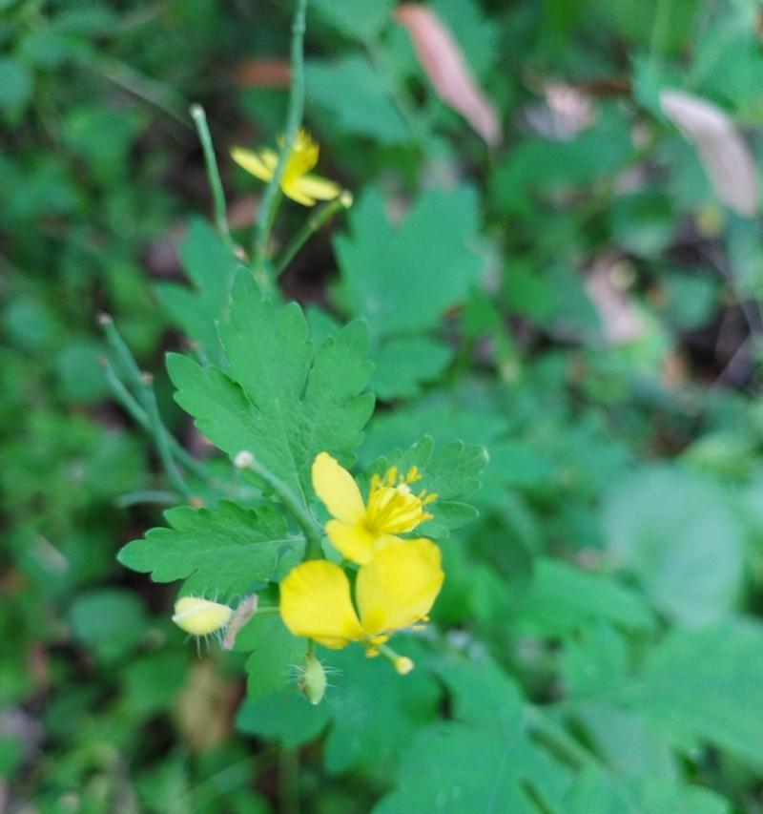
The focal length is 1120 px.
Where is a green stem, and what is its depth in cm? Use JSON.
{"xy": [143, 402], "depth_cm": 17.5}
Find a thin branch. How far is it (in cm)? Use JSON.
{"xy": [212, 172], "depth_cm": 17.1}
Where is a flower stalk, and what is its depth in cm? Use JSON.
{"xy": [286, 501], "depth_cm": 13.2}
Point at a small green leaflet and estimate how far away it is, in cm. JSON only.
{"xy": [278, 389], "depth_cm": 15.2}
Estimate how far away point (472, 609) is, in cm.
22.8
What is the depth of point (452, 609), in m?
0.226
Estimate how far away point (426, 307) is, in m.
0.225
